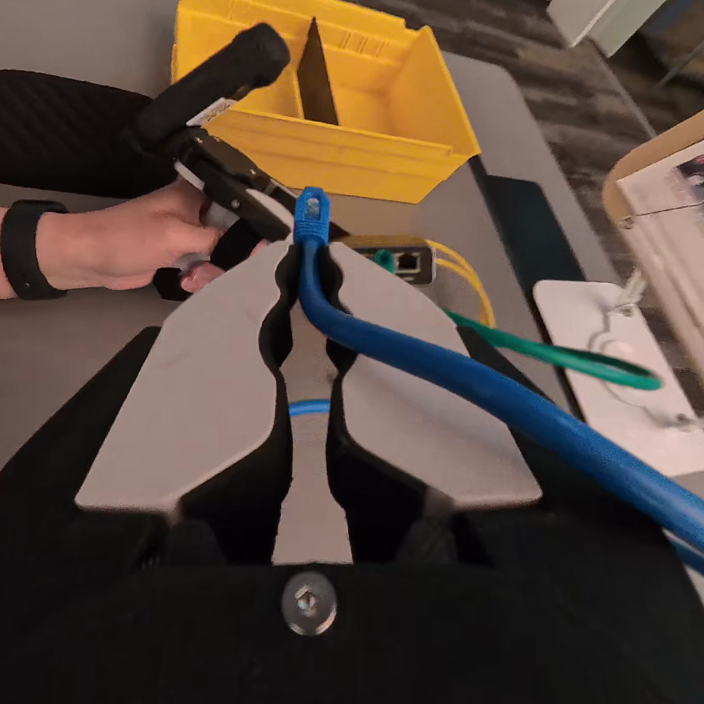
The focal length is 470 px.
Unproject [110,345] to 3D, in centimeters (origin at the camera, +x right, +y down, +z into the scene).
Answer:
(-18.5, -0.7, 34.7)

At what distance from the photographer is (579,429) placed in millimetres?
69

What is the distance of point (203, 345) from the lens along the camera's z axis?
90 millimetres

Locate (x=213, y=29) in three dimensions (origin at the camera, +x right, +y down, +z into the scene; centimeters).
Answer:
(-15.6, -36.4, 46.5)

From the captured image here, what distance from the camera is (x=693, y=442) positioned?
56.7cm

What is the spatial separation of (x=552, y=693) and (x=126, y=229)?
0.995 feet

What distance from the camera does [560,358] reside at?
0.784 ft

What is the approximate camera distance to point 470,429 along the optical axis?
0.260 feet

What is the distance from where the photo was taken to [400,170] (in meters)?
0.472

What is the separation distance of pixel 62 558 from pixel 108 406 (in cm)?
2.5

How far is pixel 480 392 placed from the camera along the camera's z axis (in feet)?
0.237

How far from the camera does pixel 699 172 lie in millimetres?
417

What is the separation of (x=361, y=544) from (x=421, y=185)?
1.174 feet

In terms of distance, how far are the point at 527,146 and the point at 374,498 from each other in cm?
75.9

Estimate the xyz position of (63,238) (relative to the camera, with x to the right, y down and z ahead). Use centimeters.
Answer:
(-18.8, -7.4, 28.2)

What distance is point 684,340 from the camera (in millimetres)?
411
